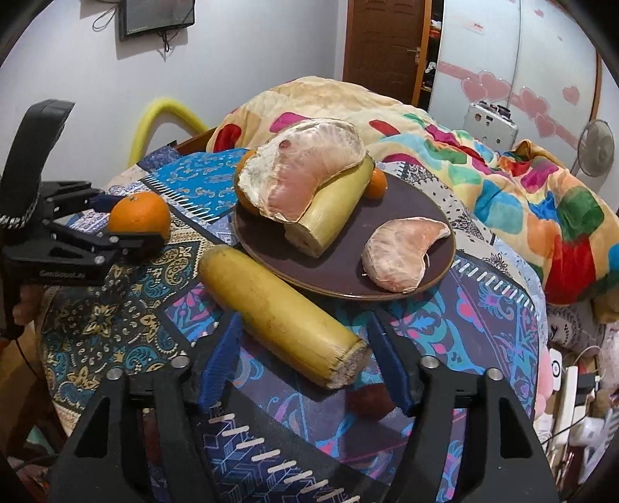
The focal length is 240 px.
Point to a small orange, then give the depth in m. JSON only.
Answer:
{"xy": [376, 184], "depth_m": 0.219}

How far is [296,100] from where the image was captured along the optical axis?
56.5 cm

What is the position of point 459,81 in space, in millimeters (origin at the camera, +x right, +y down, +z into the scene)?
(1154, -1292, 1113)

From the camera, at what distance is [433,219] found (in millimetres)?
189

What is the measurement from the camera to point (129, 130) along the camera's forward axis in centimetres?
81.6

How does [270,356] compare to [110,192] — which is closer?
[270,356]

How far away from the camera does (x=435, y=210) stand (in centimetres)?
20.8

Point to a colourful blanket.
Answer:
(522, 182)

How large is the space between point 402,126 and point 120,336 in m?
0.718

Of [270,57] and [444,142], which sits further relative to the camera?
[270,57]

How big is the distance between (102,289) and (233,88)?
157.3cm

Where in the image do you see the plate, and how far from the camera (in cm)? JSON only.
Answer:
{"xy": [337, 279], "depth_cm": 15.5}

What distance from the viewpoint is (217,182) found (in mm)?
263

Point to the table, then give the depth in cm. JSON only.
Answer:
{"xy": [477, 348], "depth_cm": 12.8}

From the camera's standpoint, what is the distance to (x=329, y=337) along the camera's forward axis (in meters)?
0.104

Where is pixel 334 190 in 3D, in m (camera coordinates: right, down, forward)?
(0.023, -0.047, 0.167)

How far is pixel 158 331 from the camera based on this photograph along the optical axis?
131mm

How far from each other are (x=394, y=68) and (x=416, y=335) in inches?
102.15

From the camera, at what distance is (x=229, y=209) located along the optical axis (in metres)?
0.226

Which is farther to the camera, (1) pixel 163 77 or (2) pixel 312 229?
(1) pixel 163 77

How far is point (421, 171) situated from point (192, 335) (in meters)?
0.374
